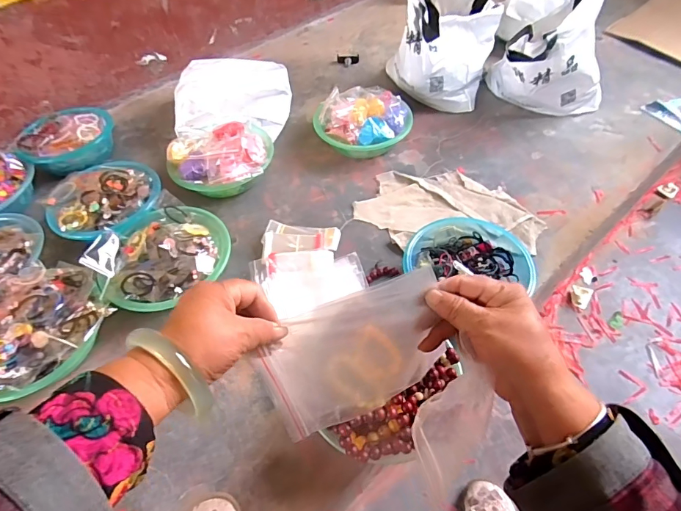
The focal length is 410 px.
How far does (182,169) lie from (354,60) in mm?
725

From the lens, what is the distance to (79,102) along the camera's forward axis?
3.782ft

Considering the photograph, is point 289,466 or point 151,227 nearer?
point 289,466

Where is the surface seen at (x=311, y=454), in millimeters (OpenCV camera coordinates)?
(-44, 304, 629)

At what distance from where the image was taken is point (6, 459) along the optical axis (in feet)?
0.650

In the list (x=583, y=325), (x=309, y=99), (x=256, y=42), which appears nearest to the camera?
(x=583, y=325)

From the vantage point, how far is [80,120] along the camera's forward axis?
3.437 ft

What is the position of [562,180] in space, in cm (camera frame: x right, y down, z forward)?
(52.4, -17.8, 97.6)

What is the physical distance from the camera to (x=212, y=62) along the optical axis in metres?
1.174

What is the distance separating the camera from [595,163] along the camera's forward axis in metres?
1.002

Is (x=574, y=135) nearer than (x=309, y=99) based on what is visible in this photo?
Yes

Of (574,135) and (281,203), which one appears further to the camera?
(574,135)

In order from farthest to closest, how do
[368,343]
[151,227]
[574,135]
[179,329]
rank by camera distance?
[574,135]
[151,227]
[368,343]
[179,329]

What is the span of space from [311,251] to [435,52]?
65.9 centimetres

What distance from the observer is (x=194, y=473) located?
0.616 meters

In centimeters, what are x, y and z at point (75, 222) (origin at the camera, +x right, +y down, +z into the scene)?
(-52.9, -6.7, 82.3)

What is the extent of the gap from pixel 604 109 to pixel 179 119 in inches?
44.81

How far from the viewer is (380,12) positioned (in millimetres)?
1700

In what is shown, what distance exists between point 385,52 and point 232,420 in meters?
1.217

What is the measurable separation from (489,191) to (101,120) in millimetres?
978

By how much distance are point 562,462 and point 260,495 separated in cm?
46.5

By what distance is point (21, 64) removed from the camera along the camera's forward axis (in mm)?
1018

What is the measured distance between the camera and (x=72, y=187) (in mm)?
874
